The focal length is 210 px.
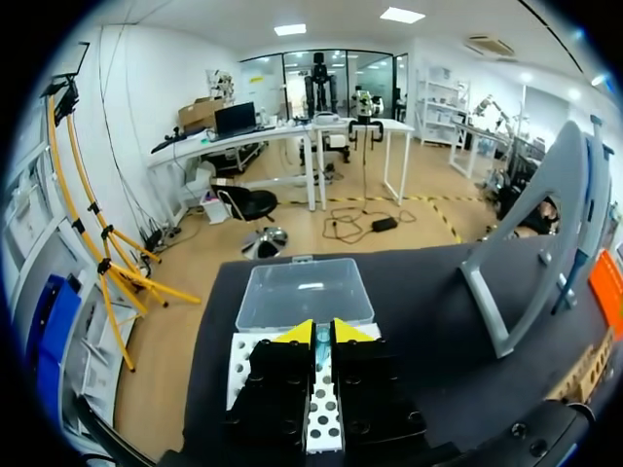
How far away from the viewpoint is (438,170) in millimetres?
2526

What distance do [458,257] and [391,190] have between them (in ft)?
6.008

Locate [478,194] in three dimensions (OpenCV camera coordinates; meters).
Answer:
(2.005, -0.639, 2.047)

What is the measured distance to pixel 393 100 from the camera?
168.88 inches

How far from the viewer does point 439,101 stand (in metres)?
3.080

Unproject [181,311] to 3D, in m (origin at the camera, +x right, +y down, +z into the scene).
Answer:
(-0.927, 0.449, 1.081)

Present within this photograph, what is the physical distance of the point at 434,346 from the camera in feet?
0.658

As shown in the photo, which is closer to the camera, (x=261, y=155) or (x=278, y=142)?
(x=261, y=155)

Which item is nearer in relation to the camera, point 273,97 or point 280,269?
point 280,269

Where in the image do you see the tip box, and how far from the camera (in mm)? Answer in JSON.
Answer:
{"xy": [321, 417], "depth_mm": 113}

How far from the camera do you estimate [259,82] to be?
12.739 feet

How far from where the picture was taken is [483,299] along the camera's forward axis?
0.732ft

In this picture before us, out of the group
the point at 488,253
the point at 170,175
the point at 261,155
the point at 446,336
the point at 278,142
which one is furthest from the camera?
the point at 278,142

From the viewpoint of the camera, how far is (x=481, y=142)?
3.146 m

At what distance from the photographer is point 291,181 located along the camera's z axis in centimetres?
194.0

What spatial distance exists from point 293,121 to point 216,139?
640 millimetres

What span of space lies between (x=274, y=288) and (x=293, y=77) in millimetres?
5631

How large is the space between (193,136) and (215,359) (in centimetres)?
173.3
